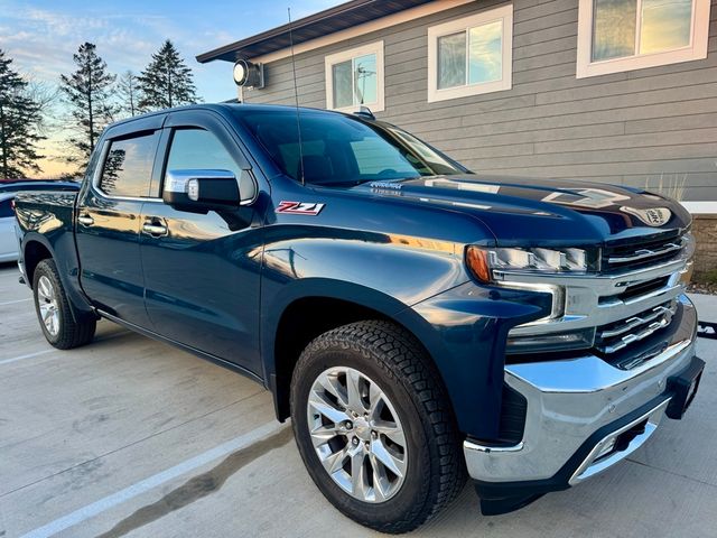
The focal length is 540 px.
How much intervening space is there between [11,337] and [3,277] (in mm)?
4555

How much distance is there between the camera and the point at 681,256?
2.43m

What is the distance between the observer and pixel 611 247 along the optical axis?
1.91 m

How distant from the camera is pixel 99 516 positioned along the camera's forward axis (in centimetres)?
239

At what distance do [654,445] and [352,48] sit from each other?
8.64 m

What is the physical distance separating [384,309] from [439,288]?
250 millimetres

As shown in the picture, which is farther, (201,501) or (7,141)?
(7,141)

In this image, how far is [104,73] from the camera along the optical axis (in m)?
35.1

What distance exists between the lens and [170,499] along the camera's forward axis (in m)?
2.50

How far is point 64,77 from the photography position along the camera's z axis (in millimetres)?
33875

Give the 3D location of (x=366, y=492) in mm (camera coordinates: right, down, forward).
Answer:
(35, 920, 2229)

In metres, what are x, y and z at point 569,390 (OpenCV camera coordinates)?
(0.68, 0.39, 1.76)

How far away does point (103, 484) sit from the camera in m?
2.63

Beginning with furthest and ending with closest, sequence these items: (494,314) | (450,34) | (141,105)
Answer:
(141,105) > (450,34) > (494,314)

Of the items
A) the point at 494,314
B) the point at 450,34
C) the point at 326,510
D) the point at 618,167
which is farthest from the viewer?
the point at 450,34

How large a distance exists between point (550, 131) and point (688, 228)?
562cm

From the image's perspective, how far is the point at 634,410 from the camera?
6.42ft

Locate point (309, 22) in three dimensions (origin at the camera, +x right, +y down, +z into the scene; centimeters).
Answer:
(-84, -426, 938)

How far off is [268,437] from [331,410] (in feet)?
3.13

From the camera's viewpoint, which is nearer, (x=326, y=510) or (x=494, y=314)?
(x=494, y=314)

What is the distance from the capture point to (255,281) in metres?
2.59

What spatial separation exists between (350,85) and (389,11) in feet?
5.12

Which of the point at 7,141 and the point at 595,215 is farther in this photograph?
the point at 7,141
